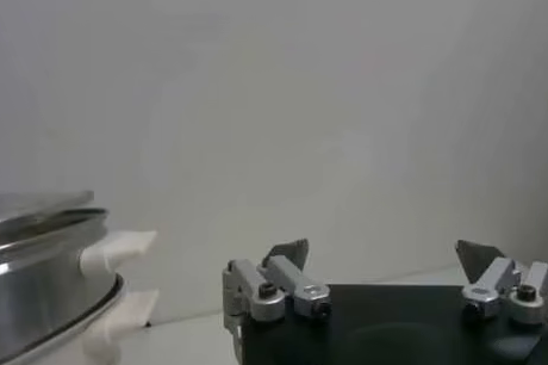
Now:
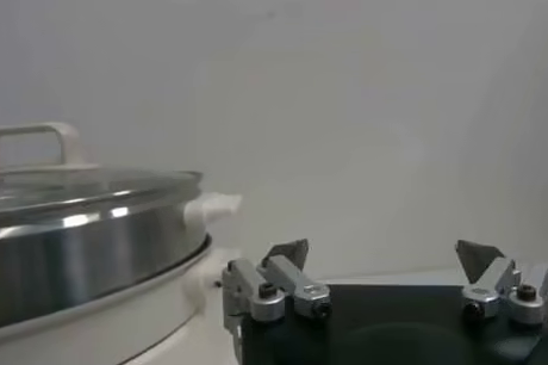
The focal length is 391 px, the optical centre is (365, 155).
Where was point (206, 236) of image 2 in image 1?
[116, 280]
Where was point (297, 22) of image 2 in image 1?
[218, 35]
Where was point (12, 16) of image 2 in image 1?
out of view
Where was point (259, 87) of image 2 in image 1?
[180, 106]
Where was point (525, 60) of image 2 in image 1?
[453, 66]
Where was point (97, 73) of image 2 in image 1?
out of view
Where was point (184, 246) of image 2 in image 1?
[81, 301]
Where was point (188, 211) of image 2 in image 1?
[86, 259]
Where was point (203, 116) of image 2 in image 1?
[119, 140]
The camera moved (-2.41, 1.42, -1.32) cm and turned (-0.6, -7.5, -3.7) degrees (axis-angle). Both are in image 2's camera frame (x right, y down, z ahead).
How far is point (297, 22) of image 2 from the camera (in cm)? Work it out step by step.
Same point in image 1: (218, 35)
Lens distortion: small
With the camera's turn undone = (218, 35) rotated by (0.6, 7.5, 3.7) degrees = (281, 28)
Parallax in x = 281 - 297 = -16 px
Pixels from centre = 281 - 365 = -84 px
Depth = (focal length · move right - pixels from centre · move ahead) / parallax = (391 · (-2.41) - (-84) · (-1.32)) / (-16) = (-942.31 - 110.88) / (-16) = -1053.19 / (-16) = 65.8 cm
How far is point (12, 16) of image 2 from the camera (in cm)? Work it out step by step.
Same point in image 1: out of view, so can't triangulate
Depth by eye ≈ 65.9 cm
